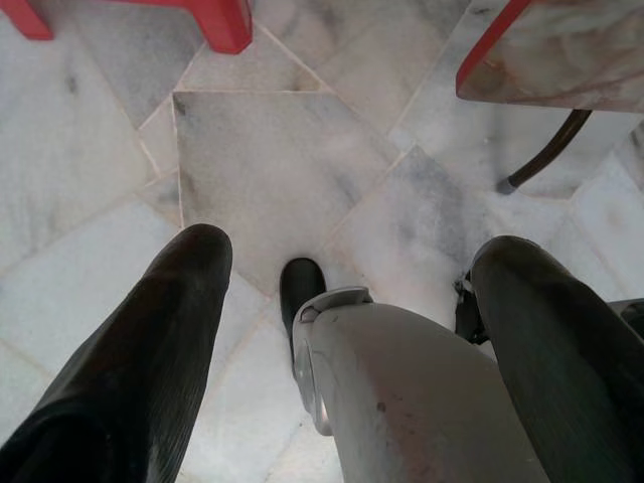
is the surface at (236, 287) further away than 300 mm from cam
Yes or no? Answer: yes
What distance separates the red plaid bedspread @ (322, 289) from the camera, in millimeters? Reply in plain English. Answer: I can't see the red plaid bedspread here.
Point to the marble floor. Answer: (273, 162)
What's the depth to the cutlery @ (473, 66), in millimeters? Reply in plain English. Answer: I can't spot any cutlery.
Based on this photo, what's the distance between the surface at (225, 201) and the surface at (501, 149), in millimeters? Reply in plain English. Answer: The actual distance between the surface at (225, 201) and the surface at (501, 149) is close to 447 mm.
